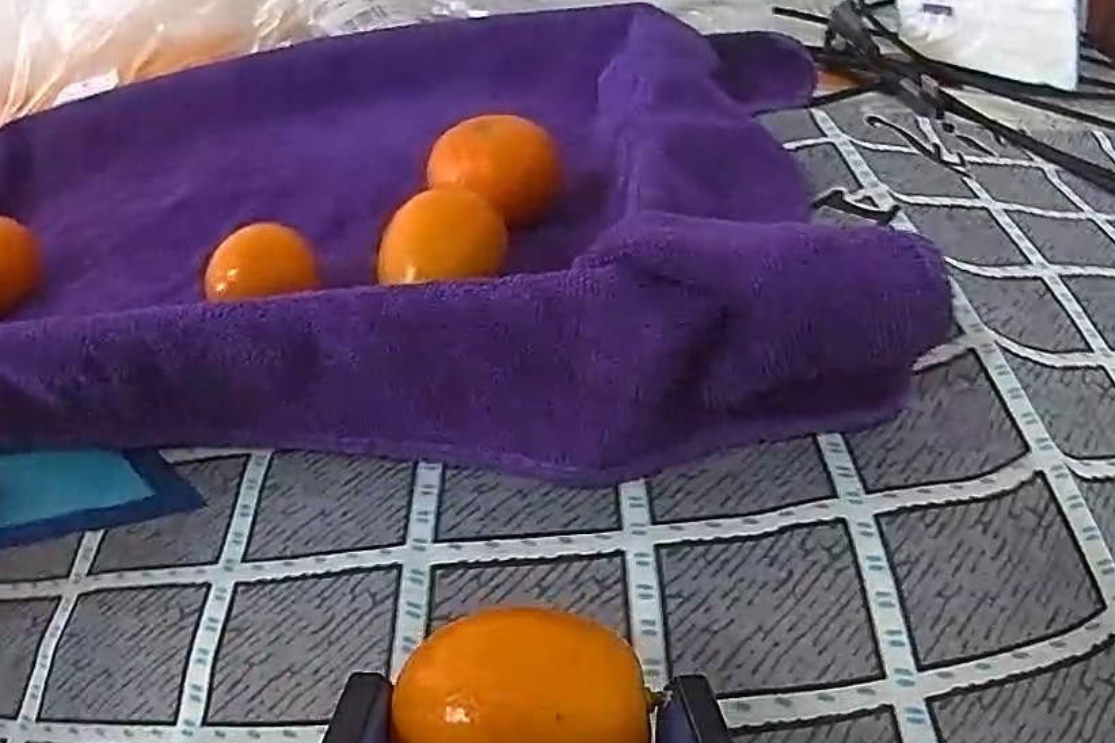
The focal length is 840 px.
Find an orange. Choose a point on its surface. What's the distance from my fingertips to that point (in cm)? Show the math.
Where the fingertips would meet: at (536, 714), depth ≈ 12.9 cm
Orange: at (514, 709), depth ≈ 10.3 cm
Forward = object depth - fingertip depth = 10.3 - 12.9 = -2.6 cm
Right of the fingertips ≈ -0.3 cm
Down from the fingertips ≈ -0.8 cm
Total distance = √(forward² + right² + down²) = √((-2.6)² + (-0.3)² + (-0.8)²) = 2.7 cm
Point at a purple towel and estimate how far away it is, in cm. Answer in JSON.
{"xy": [673, 317], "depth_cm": 15.3}
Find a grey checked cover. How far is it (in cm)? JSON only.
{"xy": [982, 617], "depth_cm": 13.0}
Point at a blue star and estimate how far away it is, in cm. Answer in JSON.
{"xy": [48, 495], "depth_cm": 19.6}
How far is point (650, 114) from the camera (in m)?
0.216
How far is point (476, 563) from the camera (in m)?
0.160
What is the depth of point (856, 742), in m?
0.122
